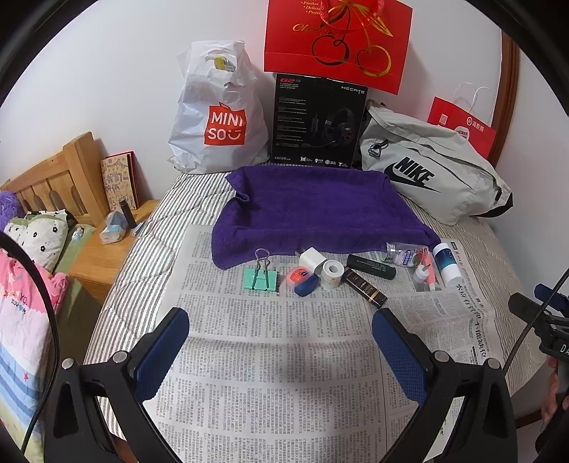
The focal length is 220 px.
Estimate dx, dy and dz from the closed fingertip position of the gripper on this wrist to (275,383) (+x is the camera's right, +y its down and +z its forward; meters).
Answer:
(-0.006, 0.104, 0.062)

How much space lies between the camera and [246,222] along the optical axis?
35.5 cm

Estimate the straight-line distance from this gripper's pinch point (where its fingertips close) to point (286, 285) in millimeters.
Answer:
160

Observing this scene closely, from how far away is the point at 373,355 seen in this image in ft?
0.70

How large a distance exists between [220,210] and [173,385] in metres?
0.30

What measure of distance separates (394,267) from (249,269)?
0.22 m

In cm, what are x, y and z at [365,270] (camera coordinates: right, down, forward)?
(12.4, 3.4, 30.6)

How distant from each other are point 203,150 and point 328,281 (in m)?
0.38

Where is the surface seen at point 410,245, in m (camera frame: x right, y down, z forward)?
(0.207, -0.002, 0.305)

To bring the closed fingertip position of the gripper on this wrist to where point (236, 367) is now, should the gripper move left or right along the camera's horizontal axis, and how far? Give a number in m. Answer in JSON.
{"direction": "left", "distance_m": 0.047}

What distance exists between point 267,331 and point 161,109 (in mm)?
670

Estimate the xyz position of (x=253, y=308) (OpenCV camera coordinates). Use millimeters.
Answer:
(-35, 76, 261)

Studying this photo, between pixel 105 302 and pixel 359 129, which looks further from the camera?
pixel 359 129

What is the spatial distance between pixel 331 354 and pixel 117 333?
273mm

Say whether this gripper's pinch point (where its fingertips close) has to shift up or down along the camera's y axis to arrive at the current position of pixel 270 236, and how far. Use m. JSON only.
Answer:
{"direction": "up", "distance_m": 0.049}

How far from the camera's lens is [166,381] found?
183 millimetres

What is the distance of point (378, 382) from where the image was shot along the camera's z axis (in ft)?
0.63

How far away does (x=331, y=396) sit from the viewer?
18.4cm

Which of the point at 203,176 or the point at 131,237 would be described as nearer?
the point at 203,176

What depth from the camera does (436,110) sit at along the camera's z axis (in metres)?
0.41

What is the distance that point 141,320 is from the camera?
0.23 m

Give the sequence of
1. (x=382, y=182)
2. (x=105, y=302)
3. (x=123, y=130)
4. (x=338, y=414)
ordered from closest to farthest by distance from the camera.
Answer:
(x=338, y=414) → (x=105, y=302) → (x=382, y=182) → (x=123, y=130)

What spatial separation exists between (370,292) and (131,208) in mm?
810

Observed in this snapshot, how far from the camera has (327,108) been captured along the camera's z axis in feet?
1.38

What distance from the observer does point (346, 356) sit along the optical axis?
0.698 feet

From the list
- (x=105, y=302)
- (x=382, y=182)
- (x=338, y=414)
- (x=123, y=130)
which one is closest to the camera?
(x=338, y=414)

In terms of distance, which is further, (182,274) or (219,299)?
(182,274)
